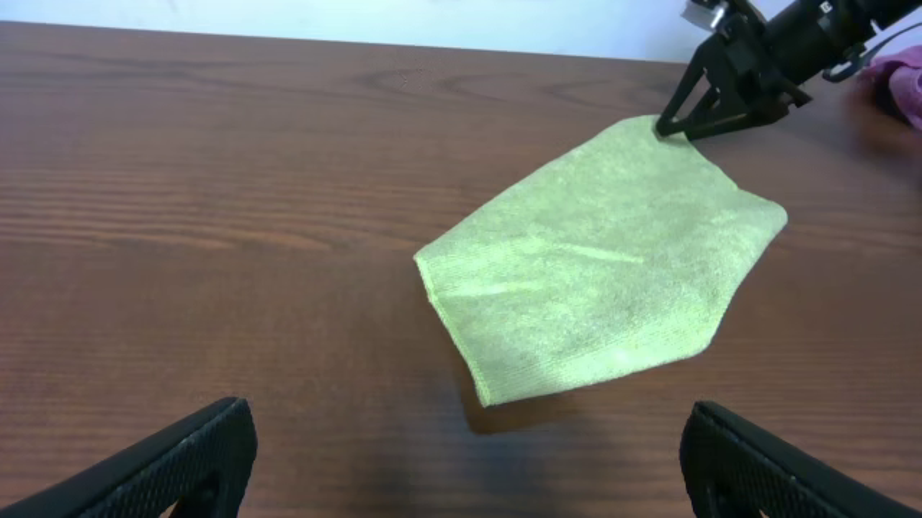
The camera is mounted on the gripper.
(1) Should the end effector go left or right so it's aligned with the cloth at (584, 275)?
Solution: Right.
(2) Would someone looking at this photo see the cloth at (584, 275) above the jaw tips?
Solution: Yes.
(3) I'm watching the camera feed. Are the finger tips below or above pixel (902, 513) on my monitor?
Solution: Above.
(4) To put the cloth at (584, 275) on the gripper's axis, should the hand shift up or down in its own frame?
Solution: Down.
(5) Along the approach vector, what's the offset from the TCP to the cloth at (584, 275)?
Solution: ~205 millimeters.
